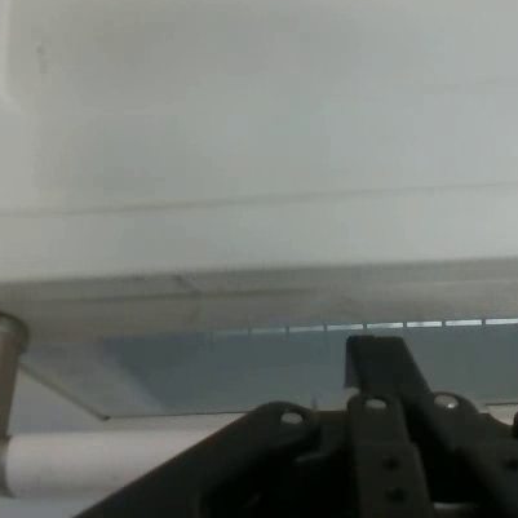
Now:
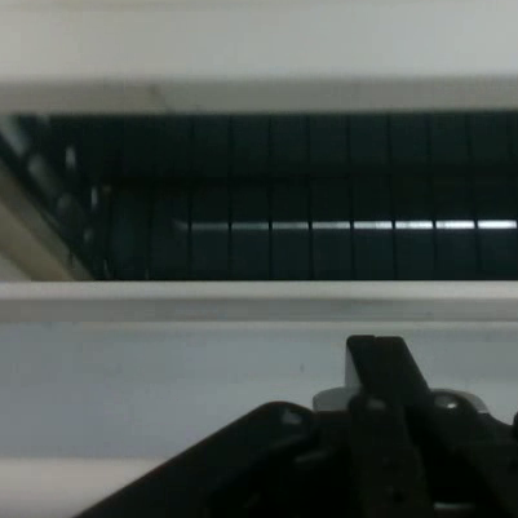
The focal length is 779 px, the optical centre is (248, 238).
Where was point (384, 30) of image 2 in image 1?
[378, 222]
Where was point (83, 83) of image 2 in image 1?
[120, 277]
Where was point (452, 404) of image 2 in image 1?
on the gripper
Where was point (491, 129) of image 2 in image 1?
hidden
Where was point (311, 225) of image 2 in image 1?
[328, 326]
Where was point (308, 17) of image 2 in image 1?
[311, 212]
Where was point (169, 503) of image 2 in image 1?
on the gripper
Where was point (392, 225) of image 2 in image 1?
[404, 324]
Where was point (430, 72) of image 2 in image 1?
[420, 258]
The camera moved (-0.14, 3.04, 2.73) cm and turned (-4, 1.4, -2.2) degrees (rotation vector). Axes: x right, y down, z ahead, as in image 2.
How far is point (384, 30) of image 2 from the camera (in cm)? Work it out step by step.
Same point in image 1: (378, 222)
Lens distortion: small
With the camera's turn undone = (378, 222) rotated by (4, -1.4, 2.2) degrees = (361, 172)
Parallax in y = 172 - 30 = 142 px
Pixels from centre = 172 - 238 = -66 px
Depth = (focal length * move down - pixels from centre * move ahead) / parallax = (779 * 3.04 - (-66) * 2.73) / 142 = (2368.16 - (-180.18)) / 142 = 2548.34 / 142 = 17.9 cm
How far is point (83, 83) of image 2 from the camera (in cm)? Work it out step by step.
Same point in image 1: (120, 277)
Lens distortion: small
With the camera's turn undone = (120, 277) rotated by (4, -1.4, 2.2) degrees = (100, 217)
Parallax in y = 217 - 83 = 134 px
Pixels from centre = 217 - 238 = -21 px
Depth = (focal length * move down - pixels from centre * move ahead) / parallax = (779 * 3.04 - (-21) * 2.73) / 134 = (2368.16 - (-57.33)) / 134 = 2425.49 / 134 = 18.1 cm
